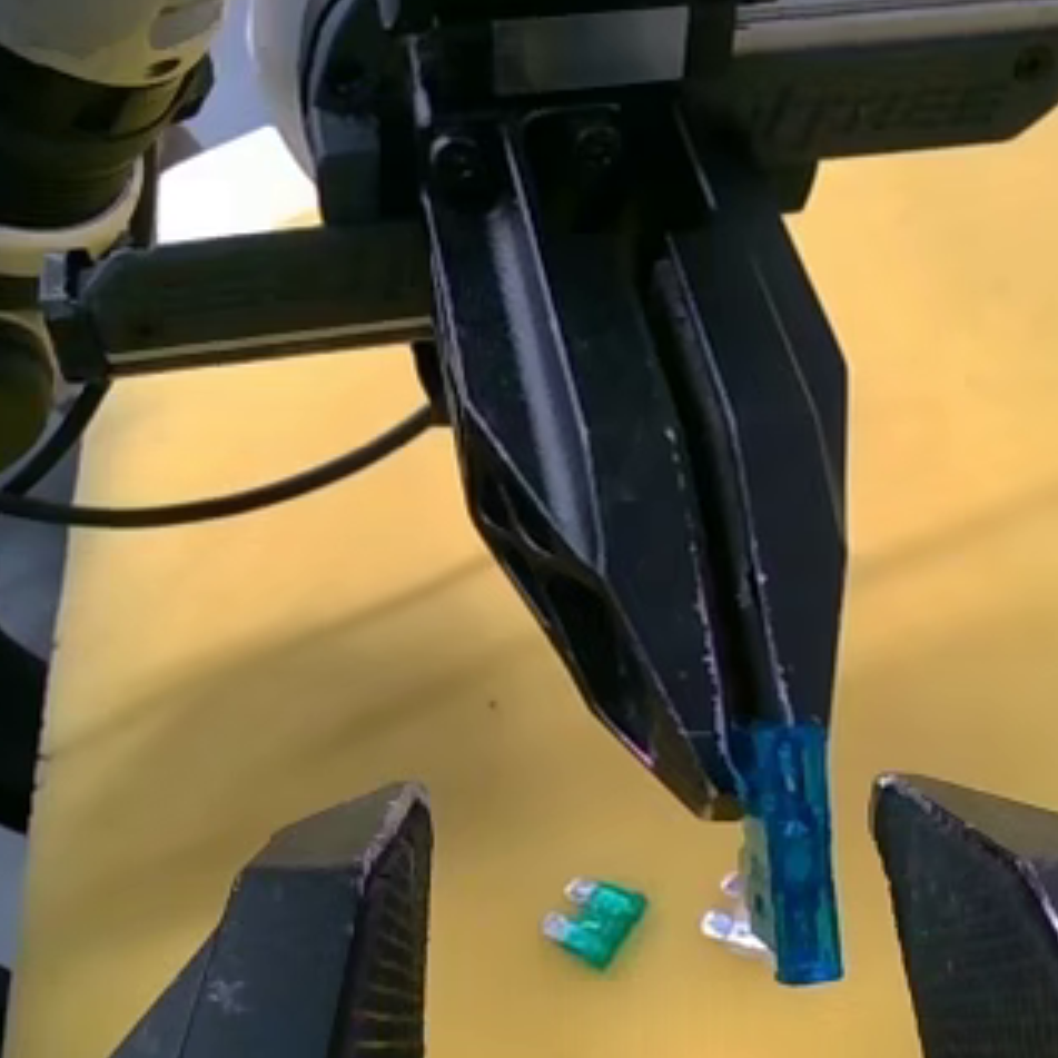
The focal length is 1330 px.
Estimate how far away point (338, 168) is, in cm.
14.1
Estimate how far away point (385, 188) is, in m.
0.143
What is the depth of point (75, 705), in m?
0.381
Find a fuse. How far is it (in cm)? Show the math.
Location: (796, 866)
Endpoints: (781, 721), (800, 981)
Apparent span = sqrt((800 - 781)**2 + (981 - 721)**2) = 261 px
Physical span ~ 2.0 cm
Distance = focal length * physical span / apparent span = 1330 * 2.0 / 261 = 10.2 cm
